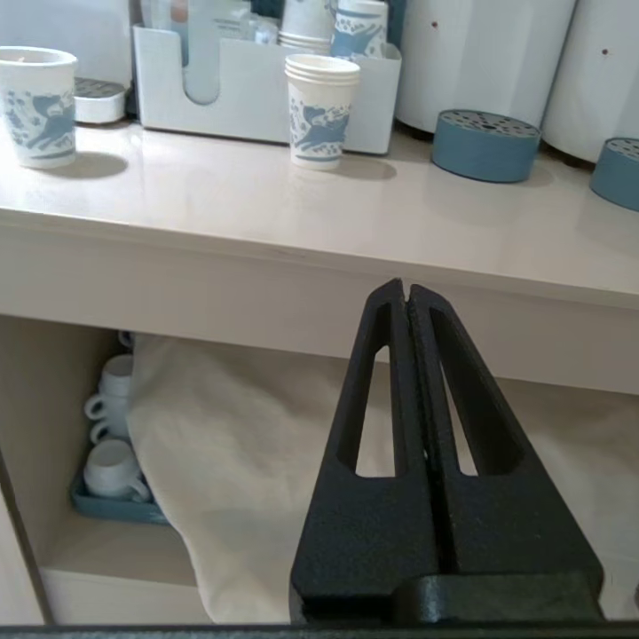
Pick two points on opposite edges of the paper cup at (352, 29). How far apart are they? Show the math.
Physical size ≈ 5.5 cm
Endpoints: (334, 29), (386, 29)
Apparent size = 386 - 334 = 52 px
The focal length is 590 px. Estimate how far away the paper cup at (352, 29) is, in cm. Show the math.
Depth = focal length * physical size / apparent size = 590 * 5.5 / 52 = 62.4 cm
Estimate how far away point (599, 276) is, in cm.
48.1
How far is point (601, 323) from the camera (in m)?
0.482
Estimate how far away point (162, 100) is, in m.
0.633
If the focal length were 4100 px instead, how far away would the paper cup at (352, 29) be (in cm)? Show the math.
Depth = focal length * physical size / apparent size = 4100 * 5.5 / 52 = 433.7 cm
